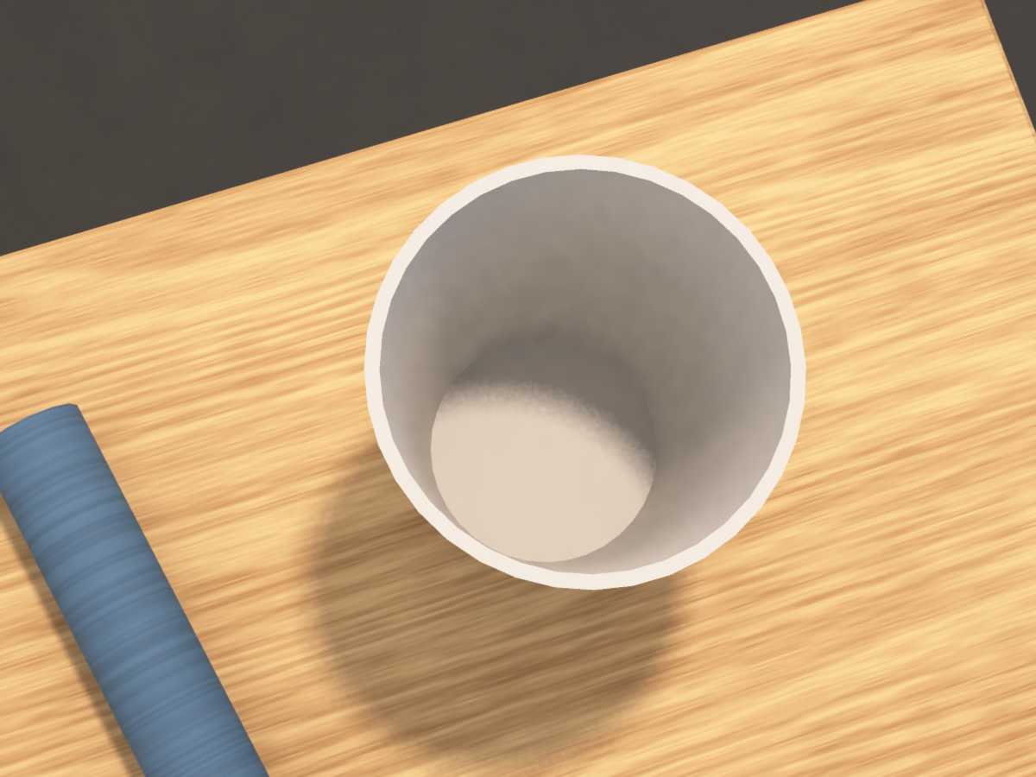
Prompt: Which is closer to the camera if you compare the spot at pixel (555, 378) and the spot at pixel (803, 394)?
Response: Should be the spot at pixel (803, 394).

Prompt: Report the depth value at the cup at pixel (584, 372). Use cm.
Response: That's 50.7 centimetres.

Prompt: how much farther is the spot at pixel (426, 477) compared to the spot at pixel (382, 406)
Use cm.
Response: About 6.1 centimetres further away.

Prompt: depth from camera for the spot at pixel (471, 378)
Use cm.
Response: Maybe 50.4 centimetres.

